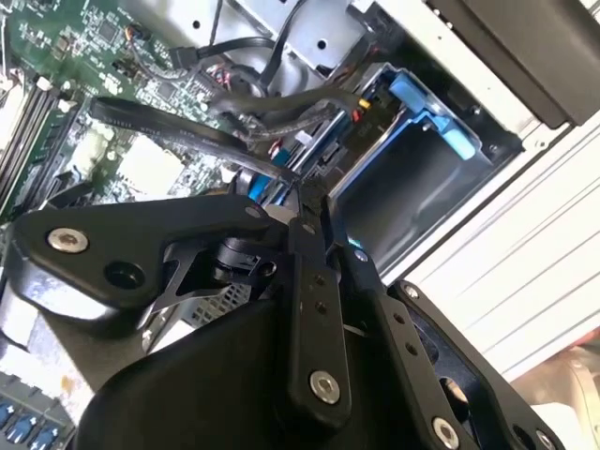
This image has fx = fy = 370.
Q1. Need to know the nearer one: the surface at [277, 213] or the surface at [59, 235].
A1. The surface at [59, 235] is closer to the camera.

Q2. am i right that the surface at [278, 318] is further from camera than the surface at [73, 183]
A2. No.

Q3. Distance from camera to the surface at [439, 50]: does it exceed 21 cm?
A3. No.

Q4. Who is nearer to the camera, the surface at [469, 102] or the surface at [281, 314]?
A4. Should be the surface at [281, 314].

Q5. How far from the surface at [278, 318] is the surface at [277, 213]?
A5. About 5.0 cm apart.

